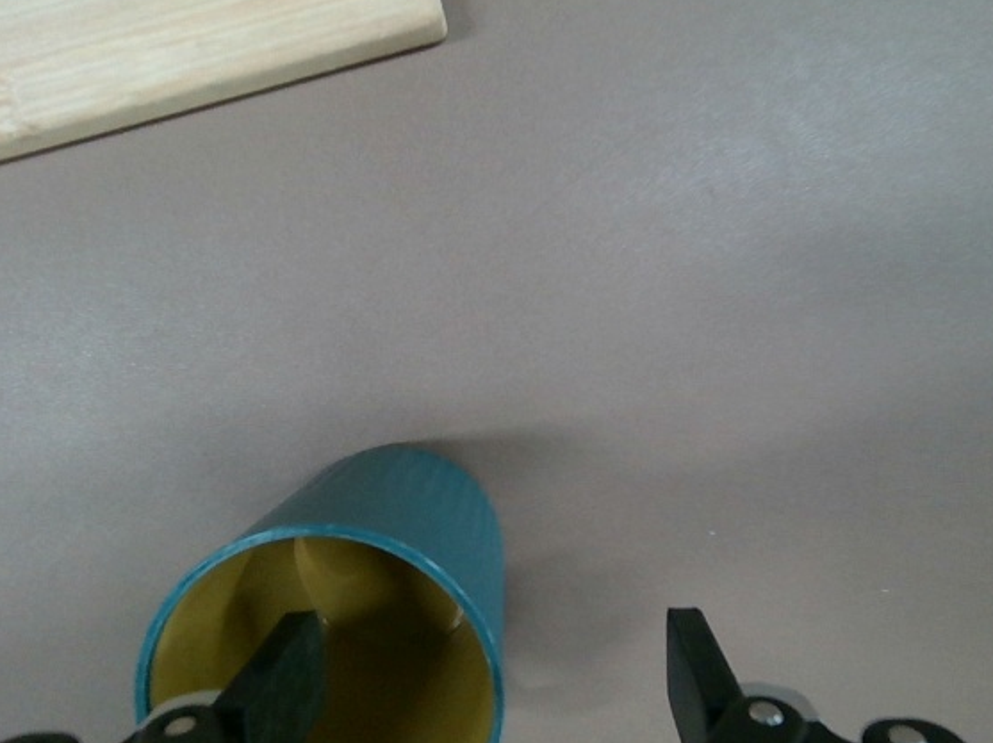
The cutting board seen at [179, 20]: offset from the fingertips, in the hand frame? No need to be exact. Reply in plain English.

Using the gripper's own axes, the move from the fingertips to the cutting board seen at [179, 20] is 10 centimeters left, 16 centimeters up and 6 centimeters forward.

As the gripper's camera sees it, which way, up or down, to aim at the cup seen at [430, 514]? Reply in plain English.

Per the wrist feed, pointing the jaws at the cup seen at [430, 514] needs a move up.

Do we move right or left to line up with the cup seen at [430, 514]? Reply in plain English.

To center on the cup seen at [430, 514], the arm must translate left.

